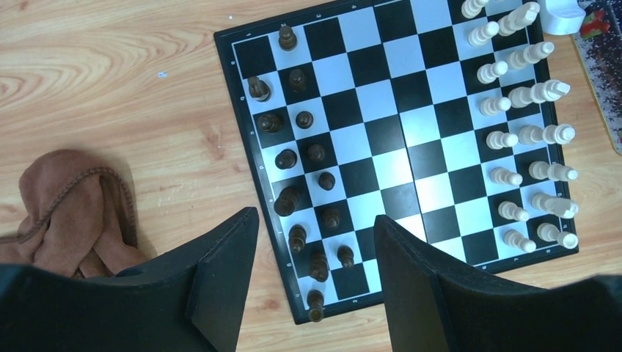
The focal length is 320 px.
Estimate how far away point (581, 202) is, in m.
0.311
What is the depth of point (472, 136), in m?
0.287
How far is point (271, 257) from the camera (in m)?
0.314
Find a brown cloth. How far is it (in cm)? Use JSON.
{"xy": [74, 240], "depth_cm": 26.5}
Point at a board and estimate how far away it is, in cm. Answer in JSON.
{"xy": [385, 56], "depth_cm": 27.8}
